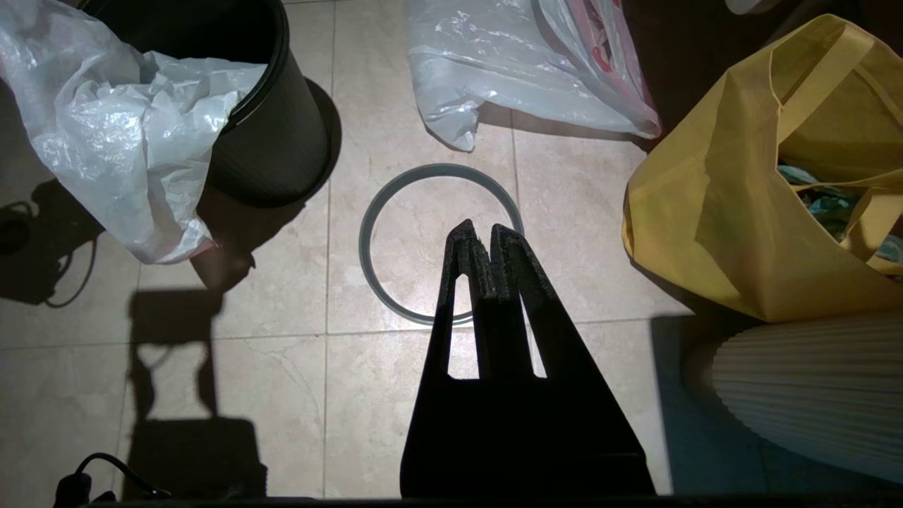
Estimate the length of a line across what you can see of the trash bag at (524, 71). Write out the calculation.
True size ~ 34.0 cm
Endpoints: (412, 76), (638, 66)
Size in the image = sqrt((638 - 412)**2 + (76 - 66)**2) = 226 px
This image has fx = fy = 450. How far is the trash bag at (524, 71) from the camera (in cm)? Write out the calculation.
Depth = focal length * true size / size in the image = 450 * 34.0 / 226 = 67.7 cm
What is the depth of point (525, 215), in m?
0.70
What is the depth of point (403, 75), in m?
0.75
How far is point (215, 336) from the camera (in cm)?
67.1
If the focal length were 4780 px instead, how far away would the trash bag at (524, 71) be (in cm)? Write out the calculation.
Depth = focal length * true size / size in the image = 4780 * 34.0 / 226 = 719.1 cm
